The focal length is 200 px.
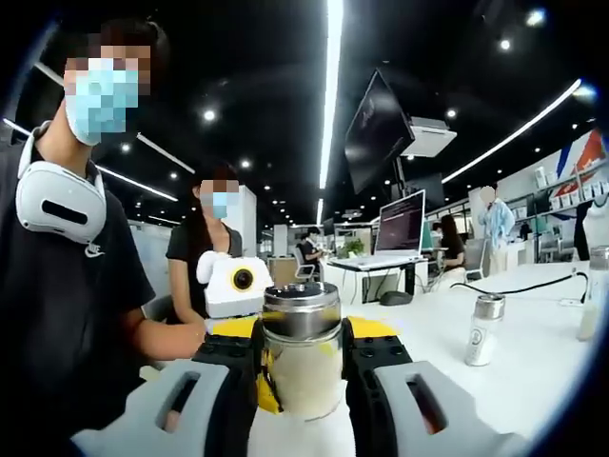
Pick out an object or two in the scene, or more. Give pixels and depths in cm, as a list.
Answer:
- laptop (400,223): 76.0 cm
- seated person (183,271): 58.4 cm

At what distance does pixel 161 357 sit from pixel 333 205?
661.7 cm

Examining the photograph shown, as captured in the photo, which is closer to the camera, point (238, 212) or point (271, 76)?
point (271, 76)

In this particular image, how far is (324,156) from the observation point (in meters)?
3.355

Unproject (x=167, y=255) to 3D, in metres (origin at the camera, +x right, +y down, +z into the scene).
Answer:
(-0.461, 0.093, 0.578)

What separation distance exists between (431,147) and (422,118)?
62.0 cm

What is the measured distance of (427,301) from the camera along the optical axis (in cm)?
45.8

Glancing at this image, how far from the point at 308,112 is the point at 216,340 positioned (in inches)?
128.51

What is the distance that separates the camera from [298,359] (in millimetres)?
92

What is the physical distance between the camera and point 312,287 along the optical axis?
115 mm

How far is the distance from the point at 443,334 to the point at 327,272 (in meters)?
1.844

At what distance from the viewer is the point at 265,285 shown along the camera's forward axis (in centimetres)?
20.8

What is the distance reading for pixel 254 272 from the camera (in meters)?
0.203

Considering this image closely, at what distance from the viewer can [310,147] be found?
3775 millimetres

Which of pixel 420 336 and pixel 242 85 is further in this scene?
pixel 242 85

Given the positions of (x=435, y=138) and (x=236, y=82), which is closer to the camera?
(x=236, y=82)

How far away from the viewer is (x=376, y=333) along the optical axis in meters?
0.086

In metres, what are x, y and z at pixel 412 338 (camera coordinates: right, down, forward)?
(0.188, 0.187, 0.269)
